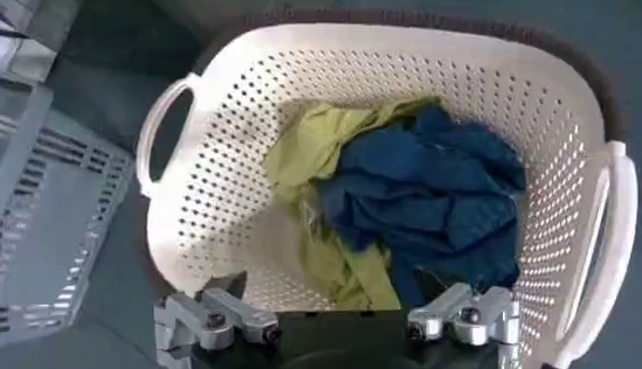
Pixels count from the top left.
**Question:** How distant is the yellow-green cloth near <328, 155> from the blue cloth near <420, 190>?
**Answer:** approximately 13.1 centimetres

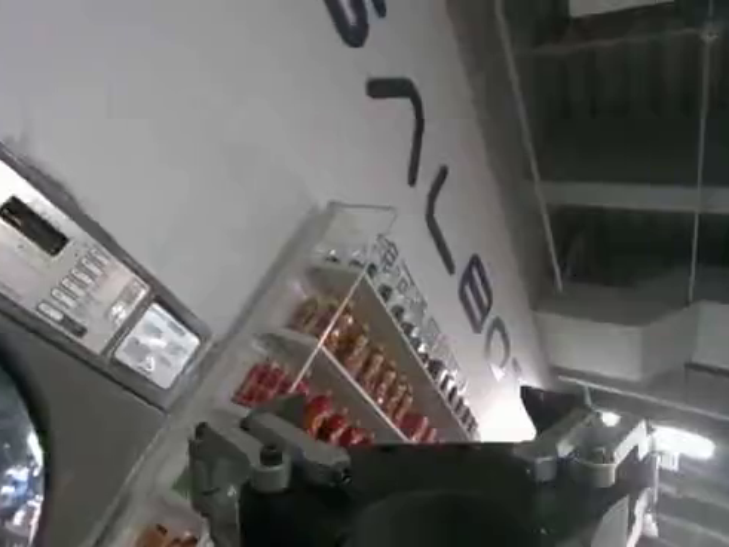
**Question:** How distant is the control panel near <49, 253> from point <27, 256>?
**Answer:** approximately 2.2 centimetres

